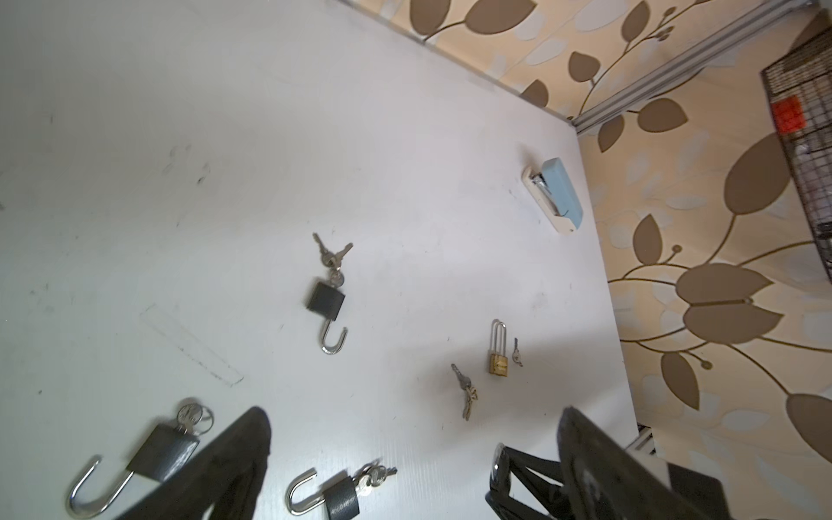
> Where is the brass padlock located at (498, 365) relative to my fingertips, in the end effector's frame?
Go 12.3 centimeters to the right, 22.5 centimeters down and 24.6 centimeters forward.
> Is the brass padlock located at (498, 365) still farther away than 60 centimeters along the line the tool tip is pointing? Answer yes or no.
no
